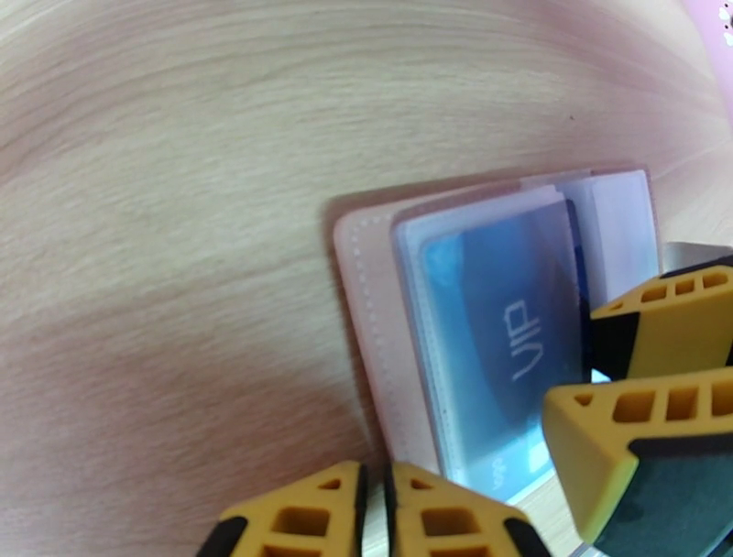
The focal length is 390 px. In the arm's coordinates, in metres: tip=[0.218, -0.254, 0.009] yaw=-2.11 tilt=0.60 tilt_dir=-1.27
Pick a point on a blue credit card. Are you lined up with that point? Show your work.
Blue credit card: pixel (502, 297)
Spot straight below the gripper: (371, 468)
Offset right in the picture ~ 0.031 m
Offset up in the picture ~ 0.045 m
Picture right, in the arm's axes = (cos(yaw), sin(yaw)) = (cos(-2.11), sin(-2.11)) = (-0.513, -0.858)
Picture up, in the arm's axes = (-sin(yaw), cos(yaw)) = (0.858, -0.513)
Move = offset right * picture right + offset up * picture up = 0.031 * (-0.513, -0.858) + 0.045 * (0.858, -0.513) = (0.023, -0.050) m
Goal = tip + move = (0.218, -0.254) + (0.023, -0.050) = (0.241, -0.304) m
Distance to move = sqrt(0.023**2 + (-0.050)**2) = 0.055 m
Lined up (within 0.02 m)? 0.055 >= 0.02, so no
